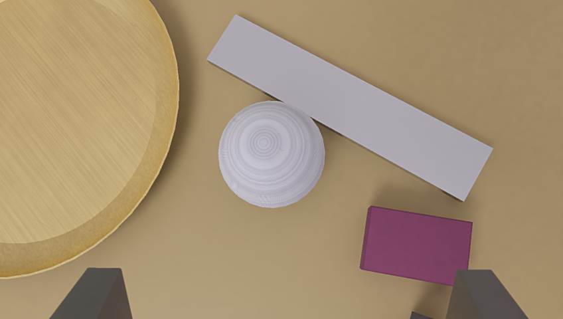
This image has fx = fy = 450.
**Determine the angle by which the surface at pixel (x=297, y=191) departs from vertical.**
approx. 23°

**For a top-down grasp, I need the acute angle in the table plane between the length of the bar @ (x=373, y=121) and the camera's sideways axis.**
approx. 31°

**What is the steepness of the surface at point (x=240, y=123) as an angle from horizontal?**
approx. 39°

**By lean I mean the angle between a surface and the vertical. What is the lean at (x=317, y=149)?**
approx. 27°

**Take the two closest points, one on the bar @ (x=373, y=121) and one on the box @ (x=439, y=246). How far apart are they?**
approx. 1.2cm

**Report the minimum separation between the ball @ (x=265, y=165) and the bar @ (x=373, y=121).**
approx. 1.2cm

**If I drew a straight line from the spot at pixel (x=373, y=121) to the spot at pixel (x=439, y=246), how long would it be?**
approx. 7.8cm

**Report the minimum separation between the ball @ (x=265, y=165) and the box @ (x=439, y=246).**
approx. 3.0cm

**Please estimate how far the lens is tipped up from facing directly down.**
approx. 13°

